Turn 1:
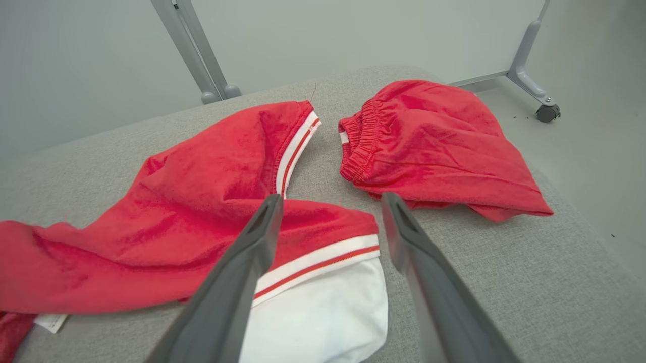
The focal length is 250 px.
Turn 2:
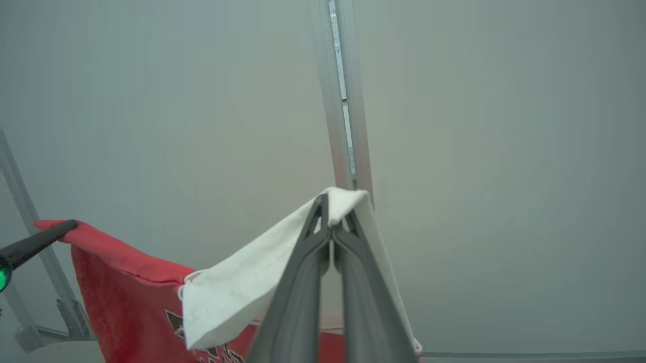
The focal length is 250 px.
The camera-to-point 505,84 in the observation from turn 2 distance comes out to thirty-seven centimetres.
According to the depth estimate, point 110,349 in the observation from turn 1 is eighteen centimetres from the camera.
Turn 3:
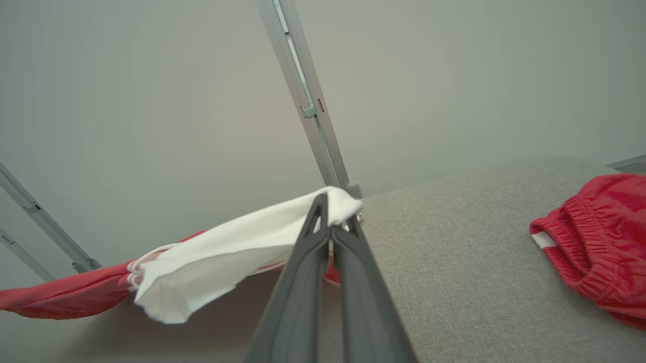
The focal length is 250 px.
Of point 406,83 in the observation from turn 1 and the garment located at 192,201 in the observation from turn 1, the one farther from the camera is point 406,83 in the observation from turn 1.
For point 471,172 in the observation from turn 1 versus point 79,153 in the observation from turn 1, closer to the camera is point 471,172 in the observation from turn 1.
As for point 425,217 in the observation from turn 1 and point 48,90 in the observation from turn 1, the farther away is point 48,90 in the observation from turn 1.
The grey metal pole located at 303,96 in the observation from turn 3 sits fifty-three centimetres from the camera.
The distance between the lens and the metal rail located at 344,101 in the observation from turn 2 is thirty-nine centimetres.
